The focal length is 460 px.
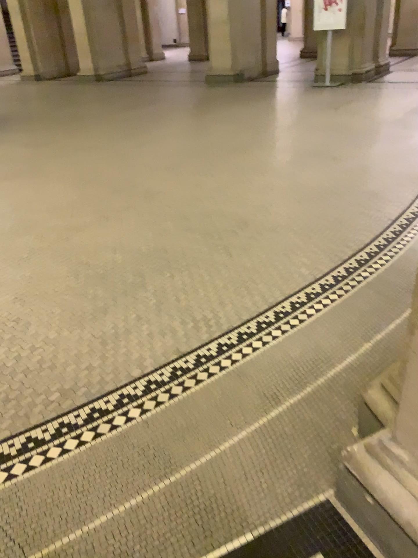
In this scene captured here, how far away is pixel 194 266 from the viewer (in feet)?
9.20

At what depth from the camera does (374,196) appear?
11.8ft

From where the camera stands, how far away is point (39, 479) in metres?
1.53

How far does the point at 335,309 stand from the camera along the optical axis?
2285 mm

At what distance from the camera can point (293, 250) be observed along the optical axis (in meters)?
2.89

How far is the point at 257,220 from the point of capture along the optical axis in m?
3.37

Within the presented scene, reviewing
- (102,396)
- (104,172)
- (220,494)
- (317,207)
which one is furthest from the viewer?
(104,172)

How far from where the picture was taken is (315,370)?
1915mm

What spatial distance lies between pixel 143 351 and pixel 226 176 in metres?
2.59

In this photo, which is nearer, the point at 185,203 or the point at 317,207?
the point at 317,207

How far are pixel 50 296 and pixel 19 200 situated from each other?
6.23 feet

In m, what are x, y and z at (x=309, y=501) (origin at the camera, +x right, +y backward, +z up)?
(0.31, -1.40, -0.69)

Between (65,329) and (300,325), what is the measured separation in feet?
3.81

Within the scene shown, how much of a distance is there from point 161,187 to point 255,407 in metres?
2.81

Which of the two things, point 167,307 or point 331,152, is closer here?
point 167,307

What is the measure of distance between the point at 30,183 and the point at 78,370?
311 centimetres

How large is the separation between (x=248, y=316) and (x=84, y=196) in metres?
2.41

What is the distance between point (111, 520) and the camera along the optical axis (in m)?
1.39

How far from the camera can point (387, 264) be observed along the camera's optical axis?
2654 mm

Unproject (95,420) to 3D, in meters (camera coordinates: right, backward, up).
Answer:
(-0.43, -1.75, -0.56)

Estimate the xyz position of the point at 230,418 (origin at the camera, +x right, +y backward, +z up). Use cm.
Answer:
(8, -171, -54)

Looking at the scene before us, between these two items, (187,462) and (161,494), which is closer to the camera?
(161,494)

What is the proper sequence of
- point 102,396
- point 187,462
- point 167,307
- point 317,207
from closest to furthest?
point 187,462, point 102,396, point 167,307, point 317,207
